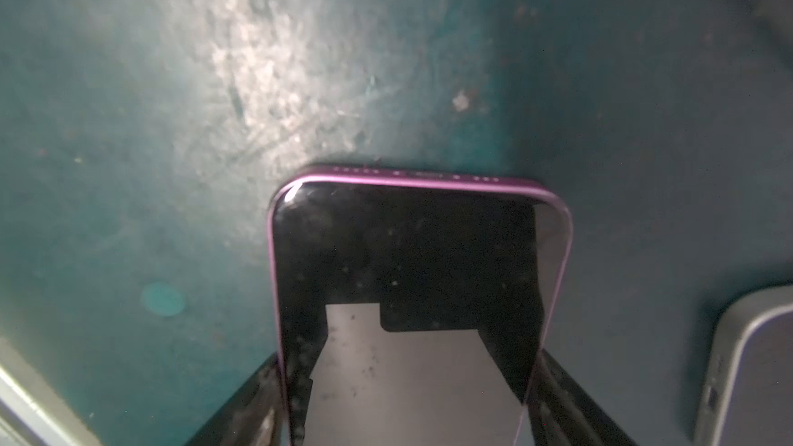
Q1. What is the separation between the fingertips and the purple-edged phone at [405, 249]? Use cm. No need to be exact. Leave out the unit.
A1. 4

